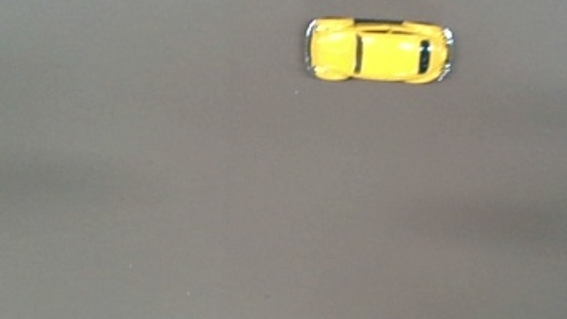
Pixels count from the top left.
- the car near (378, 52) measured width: 45 millimeters
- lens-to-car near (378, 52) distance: 464 millimeters
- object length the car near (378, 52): 112 millimeters
